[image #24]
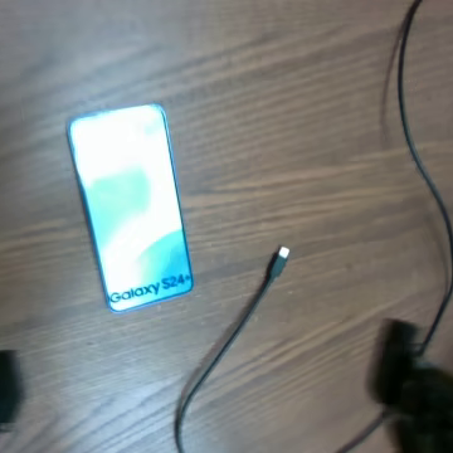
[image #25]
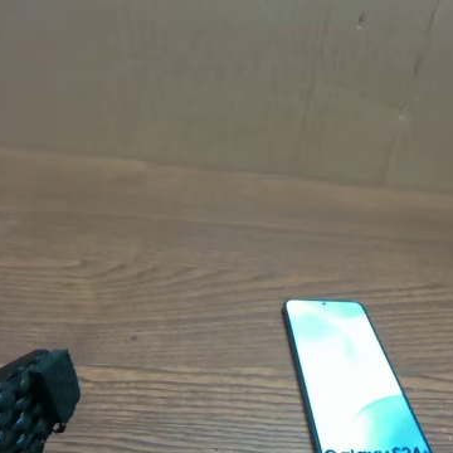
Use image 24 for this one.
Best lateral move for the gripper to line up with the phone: left.
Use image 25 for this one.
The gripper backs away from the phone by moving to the left.
